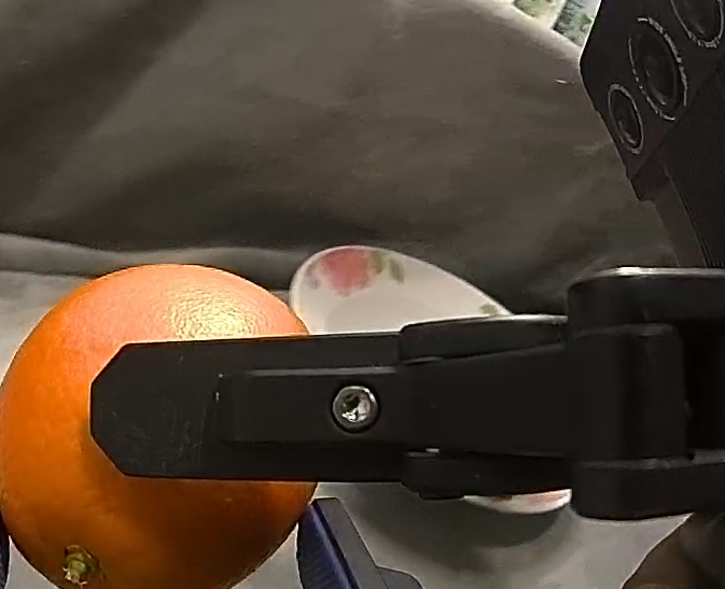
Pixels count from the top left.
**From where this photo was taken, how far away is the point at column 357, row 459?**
2.9 inches

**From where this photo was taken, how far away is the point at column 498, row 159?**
15.7 inches

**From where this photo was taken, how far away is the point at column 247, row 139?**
11.9 inches

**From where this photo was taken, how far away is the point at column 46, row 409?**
3.7 inches

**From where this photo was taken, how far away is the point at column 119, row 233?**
12.2 inches

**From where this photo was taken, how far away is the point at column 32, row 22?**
8.5 inches

